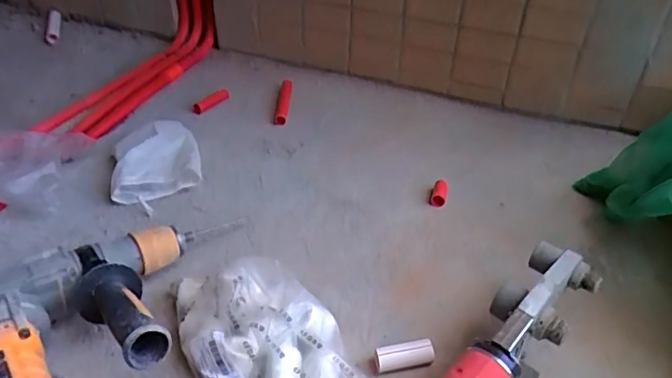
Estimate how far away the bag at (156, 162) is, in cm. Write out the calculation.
Endpoints: (151, 122), (151, 217)
Actual span ≈ 14.2 cm
Span in pixels = 217 − 122 = 95 px
Focal length ≈ 550 px
Distance = focal length × actual span / span in pixels = 550 × 14.2 / 95 = 82.2 cm
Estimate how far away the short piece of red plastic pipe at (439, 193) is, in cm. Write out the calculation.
Endpoints: (443, 179), (435, 206)
Actual span ≈ 4.3 cm
Span in pixels = √((443 − 435)² + (206 − 179)²) = 28 px
Distance = focal length × actual span / span in pixels = 550 × 4.3 / 28 = 84.5 cm
